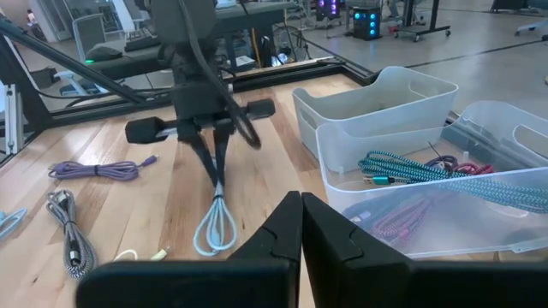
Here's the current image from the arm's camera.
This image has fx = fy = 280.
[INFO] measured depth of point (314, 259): 81mm
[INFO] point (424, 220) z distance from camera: 214mm
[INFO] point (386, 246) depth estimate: 65mm
